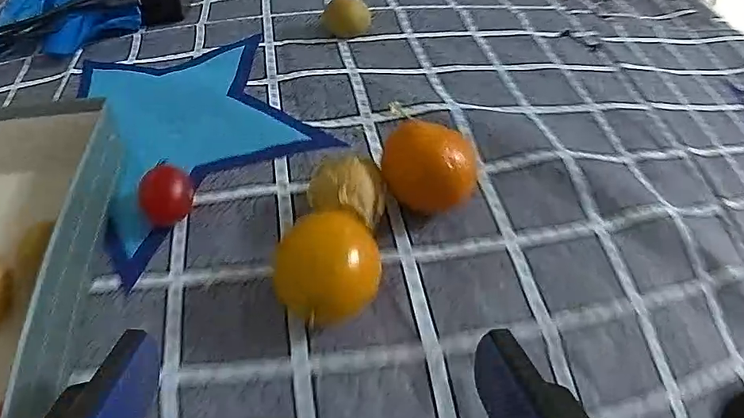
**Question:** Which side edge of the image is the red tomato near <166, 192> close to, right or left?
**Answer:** left

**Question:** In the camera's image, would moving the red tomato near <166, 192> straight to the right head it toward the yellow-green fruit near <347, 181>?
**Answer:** yes

